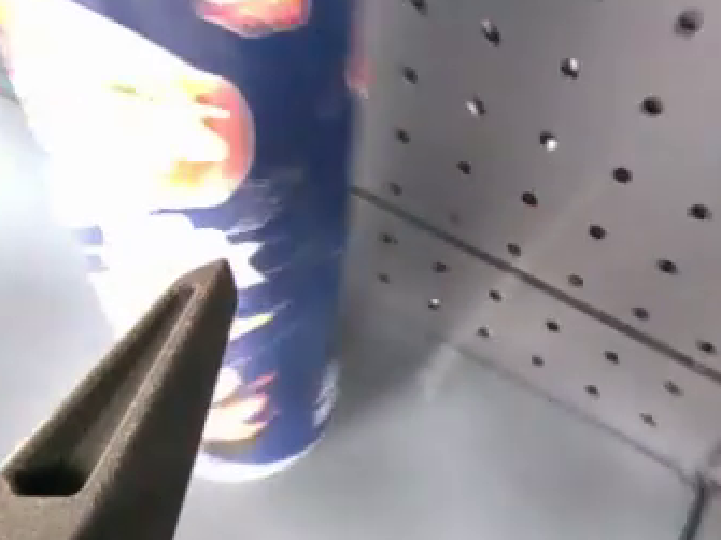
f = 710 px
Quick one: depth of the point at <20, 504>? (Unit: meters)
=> 0.077 meters
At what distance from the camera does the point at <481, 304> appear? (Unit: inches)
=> 10.5 inches
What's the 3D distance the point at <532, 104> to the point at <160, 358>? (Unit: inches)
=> 5.2 inches
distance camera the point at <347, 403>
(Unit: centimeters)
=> 28.8 centimeters
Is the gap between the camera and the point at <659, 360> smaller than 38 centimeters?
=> yes
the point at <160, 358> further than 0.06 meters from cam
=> yes
